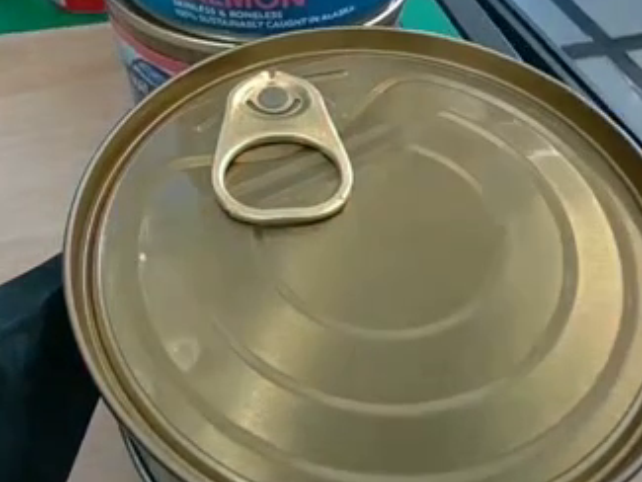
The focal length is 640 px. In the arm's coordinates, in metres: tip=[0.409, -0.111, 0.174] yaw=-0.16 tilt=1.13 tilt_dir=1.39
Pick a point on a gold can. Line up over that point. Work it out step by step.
Gold can: pixel (382, 273)
Spot straight below the gripper: (384, 274)
Error right in the picture ≈ -0.005 m
Error up in the picture ≈ -0.014 m
Picture right, in the arm's axes = (cos(yaw), sin(yaw)) = (cos(-0.16), sin(-0.16)) = (0.987, -0.159)
Picture up, in the arm's axes = (-sin(yaw), cos(yaw)) = (0.159, 0.987)
Move = error right × picture right + error up × picture up = -0.005 × (0.987, -0.159) + (-0.014) × (0.159, 0.987) = (-0.007, -0.013) m
Target = tip + move = (0.409, -0.111) + (-0.007, -0.013) = (0.402, -0.124) m
Length of the move = √((-0.007)² + (-0.013)²) = 0.015 m
Lined up already (within 0.02 m)? 0.015 < 0.02, so yes
